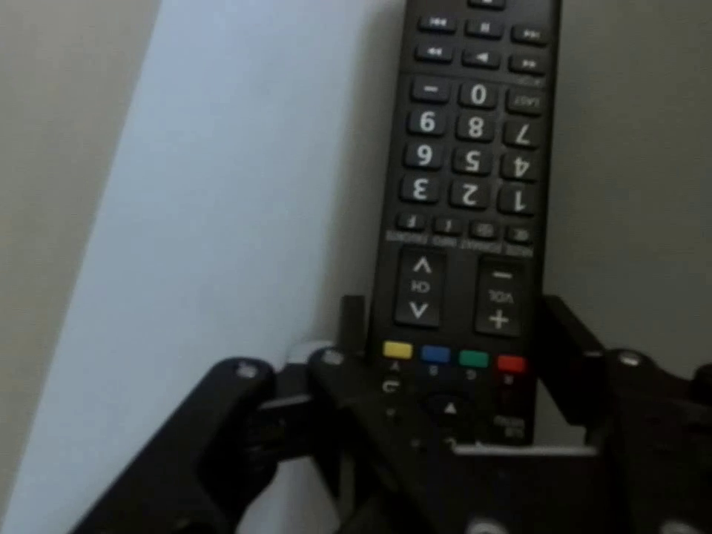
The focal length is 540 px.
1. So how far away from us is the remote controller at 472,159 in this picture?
roughly 15.9cm
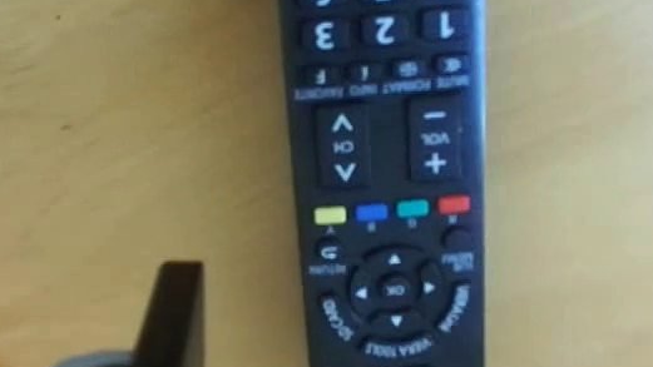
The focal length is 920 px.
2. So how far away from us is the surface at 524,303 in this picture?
roughly 28.1cm
